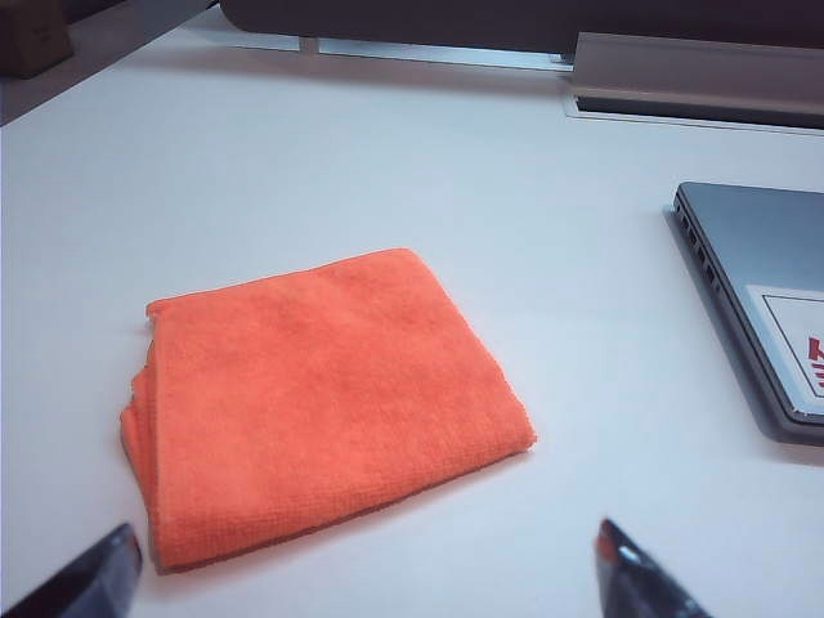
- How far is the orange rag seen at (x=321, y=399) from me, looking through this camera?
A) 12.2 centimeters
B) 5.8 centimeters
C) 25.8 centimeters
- C)
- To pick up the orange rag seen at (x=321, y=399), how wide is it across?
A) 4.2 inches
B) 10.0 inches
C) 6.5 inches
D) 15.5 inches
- C)
